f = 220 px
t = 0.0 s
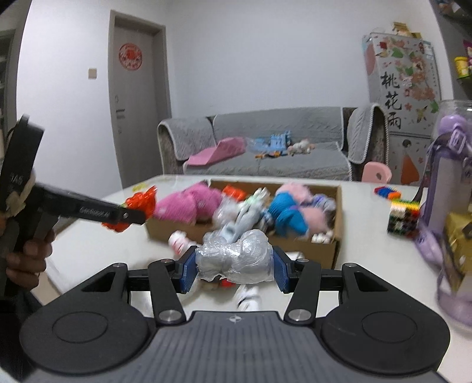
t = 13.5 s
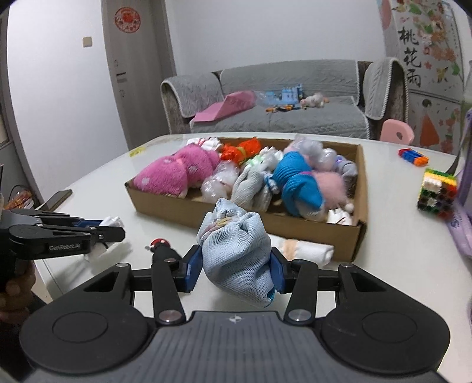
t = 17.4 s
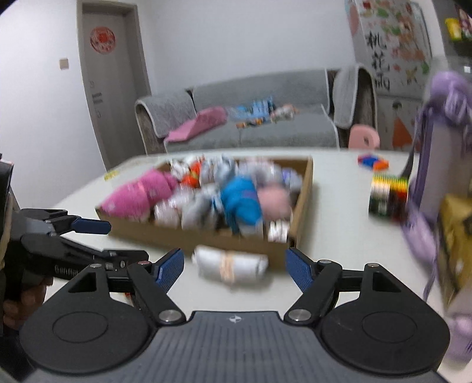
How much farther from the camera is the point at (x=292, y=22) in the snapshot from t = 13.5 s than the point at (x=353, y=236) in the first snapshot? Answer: 38.7 inches
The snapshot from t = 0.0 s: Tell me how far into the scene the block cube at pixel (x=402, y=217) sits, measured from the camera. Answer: 10.7 inches
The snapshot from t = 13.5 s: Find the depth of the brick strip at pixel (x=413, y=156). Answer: 13.2 inches
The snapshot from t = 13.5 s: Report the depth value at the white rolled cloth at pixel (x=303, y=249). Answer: 7.0 inches
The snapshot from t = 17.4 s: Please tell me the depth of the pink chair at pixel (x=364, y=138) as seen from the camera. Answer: 28.7 inches
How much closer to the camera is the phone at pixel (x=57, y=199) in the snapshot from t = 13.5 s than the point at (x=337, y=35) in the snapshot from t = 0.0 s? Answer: 35.7 inches
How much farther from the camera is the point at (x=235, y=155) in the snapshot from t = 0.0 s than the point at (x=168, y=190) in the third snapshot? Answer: 48.3 inches
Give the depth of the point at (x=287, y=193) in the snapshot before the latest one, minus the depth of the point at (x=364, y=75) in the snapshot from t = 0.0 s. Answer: -45.9 inches
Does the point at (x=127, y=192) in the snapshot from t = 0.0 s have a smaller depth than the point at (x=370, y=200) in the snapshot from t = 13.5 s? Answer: no
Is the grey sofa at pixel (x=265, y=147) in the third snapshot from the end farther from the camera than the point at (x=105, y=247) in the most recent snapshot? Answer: yes
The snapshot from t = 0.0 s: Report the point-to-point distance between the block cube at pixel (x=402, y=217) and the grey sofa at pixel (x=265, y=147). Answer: 56.6 inches
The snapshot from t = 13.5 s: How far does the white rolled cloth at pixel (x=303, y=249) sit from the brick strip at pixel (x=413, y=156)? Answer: 14.7 inches
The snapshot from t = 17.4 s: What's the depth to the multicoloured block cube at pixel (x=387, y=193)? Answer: 8.8 inches
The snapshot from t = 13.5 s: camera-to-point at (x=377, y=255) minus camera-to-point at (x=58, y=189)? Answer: -39.4 inches
